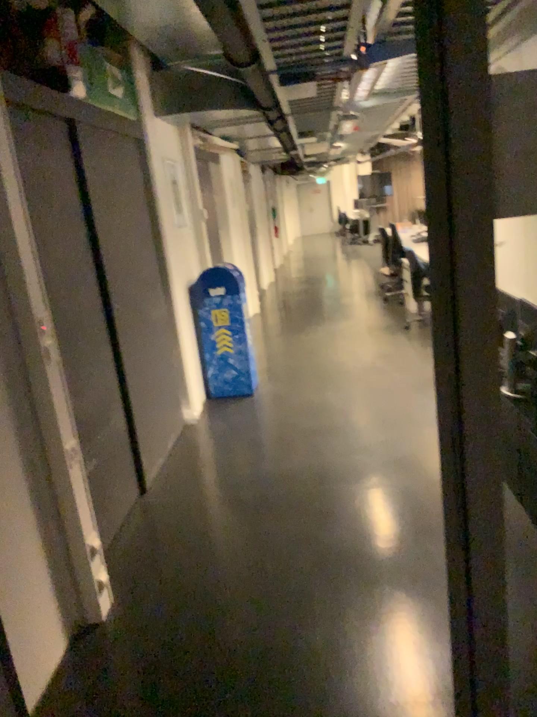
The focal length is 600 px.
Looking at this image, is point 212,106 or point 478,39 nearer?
point 478,39

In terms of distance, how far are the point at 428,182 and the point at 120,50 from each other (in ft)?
10.7

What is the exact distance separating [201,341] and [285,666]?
123 inches

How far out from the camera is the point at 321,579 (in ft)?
8.00

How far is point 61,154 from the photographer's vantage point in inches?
109

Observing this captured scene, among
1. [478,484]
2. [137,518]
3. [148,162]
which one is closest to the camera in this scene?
[478,484]

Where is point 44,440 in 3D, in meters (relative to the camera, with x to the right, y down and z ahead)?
(-0.80, 0.32, 2.15)

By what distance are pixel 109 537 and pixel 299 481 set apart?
3.47 feet

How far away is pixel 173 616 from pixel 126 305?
1708 millimetres

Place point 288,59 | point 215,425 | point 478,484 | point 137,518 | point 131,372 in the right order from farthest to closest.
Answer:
point 215,425, point 131,372, point 137,518, point 288,59, point 478,484

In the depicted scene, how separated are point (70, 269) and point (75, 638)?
5.07 ft

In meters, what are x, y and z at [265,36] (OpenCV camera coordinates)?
(-0.01, -1.26, 2.41)

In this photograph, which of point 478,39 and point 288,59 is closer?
point 478,39

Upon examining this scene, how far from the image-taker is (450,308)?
96cm

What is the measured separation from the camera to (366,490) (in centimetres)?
312

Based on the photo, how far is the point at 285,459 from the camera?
362 cm

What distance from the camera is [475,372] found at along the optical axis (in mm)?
963

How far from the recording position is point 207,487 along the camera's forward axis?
3391 millimetres

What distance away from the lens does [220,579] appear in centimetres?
252

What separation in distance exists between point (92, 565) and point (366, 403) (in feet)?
8.04

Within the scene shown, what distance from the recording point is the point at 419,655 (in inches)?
78.4

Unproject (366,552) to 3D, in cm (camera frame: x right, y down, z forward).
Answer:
(43, 87, 259)
